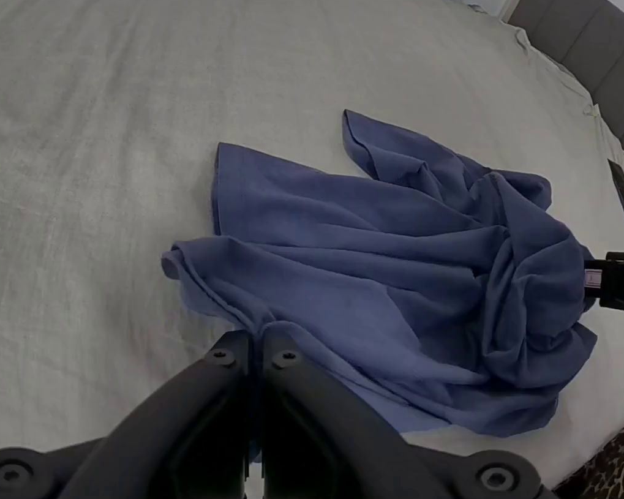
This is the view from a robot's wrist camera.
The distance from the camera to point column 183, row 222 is 9.1 in.
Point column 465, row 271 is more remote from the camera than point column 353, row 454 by 7.6 in.
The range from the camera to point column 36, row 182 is 7.8 in.
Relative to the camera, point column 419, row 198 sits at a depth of 11.1 in.
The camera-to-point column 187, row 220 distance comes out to 9.2 in.
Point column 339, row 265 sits 9.2 in from the camera.
